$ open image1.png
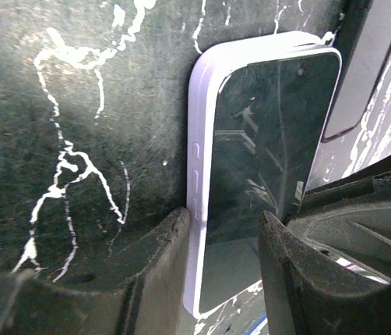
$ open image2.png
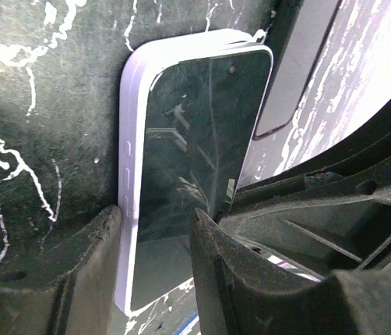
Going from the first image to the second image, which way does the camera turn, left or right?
right
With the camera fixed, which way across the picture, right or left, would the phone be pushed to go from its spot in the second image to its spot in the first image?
right
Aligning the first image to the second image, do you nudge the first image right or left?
left
